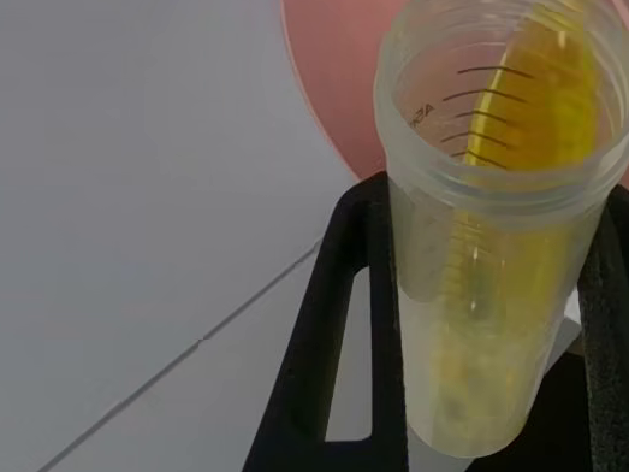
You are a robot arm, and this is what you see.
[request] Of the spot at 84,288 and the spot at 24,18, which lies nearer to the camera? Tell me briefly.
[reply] The spot at 24,18 is closer.
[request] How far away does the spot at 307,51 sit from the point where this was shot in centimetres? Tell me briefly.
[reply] Looks like 28.7 centimetres.
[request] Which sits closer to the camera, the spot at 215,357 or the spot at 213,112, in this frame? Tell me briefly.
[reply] Looks like the spot at 213,112.
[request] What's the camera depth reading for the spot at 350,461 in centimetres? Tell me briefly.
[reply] 7.8 centimetres from the camera.
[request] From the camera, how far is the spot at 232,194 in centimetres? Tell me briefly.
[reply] It's about 38.2 centimetres away.
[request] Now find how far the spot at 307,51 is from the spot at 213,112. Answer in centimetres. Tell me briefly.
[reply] roughly 7.9 centimetres
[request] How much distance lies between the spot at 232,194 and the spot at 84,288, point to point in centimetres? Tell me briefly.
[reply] Around 8.1 centimetres, point to point.
